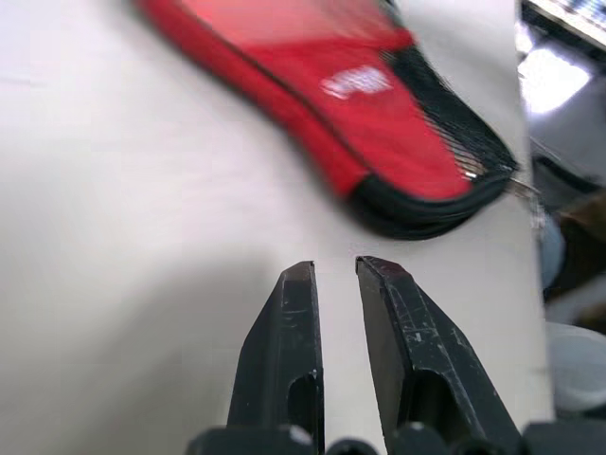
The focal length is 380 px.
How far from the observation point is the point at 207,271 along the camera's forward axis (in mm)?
123

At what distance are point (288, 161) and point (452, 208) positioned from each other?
78mm

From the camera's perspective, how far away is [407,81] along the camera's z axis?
0.217 metres

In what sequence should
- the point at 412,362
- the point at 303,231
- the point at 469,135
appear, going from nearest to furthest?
the point at 412,362, the point at 303,231, the point at 469,135

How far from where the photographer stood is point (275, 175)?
0.159m

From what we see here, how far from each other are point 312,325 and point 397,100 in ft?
0.548

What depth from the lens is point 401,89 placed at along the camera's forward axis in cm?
21.0

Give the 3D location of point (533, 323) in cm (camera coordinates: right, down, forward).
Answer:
(10.6, 4.4, 16.9)

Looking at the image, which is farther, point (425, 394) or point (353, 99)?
point (353, 99)

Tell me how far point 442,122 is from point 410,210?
7.7cm

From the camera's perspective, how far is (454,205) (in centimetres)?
17.1

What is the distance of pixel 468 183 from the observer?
0.186 m

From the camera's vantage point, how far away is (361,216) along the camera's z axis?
0.541ft

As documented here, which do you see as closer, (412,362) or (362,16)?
(412,362)

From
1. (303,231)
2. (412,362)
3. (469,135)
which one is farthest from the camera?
(469,135)

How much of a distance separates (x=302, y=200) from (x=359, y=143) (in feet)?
0.130

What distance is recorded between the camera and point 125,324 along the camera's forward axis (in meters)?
0.106

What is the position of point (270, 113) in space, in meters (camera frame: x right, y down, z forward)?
(-0.015, -0.055, 0.175)

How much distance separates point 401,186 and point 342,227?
33mm

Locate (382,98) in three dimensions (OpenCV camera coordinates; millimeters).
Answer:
(42, -70, 198)

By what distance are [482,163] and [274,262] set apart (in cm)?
13.4

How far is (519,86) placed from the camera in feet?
1.006

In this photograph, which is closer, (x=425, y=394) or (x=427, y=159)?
(x=425, y=394)
